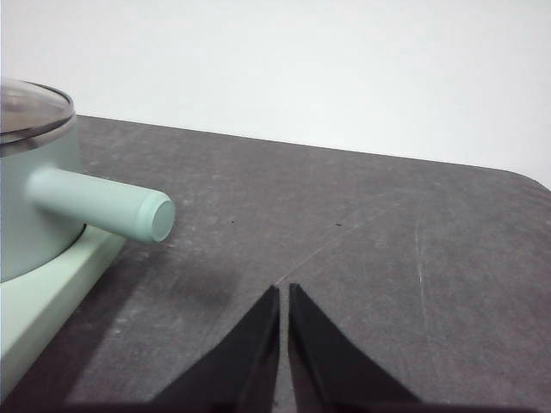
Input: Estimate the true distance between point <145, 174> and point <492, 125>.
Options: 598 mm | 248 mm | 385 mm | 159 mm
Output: 598 mm
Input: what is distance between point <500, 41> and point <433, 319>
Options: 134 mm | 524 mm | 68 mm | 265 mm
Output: 524 mm
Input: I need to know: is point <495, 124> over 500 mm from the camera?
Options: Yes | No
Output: Yes
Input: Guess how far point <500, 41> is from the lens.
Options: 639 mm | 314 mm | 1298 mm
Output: 639 mm
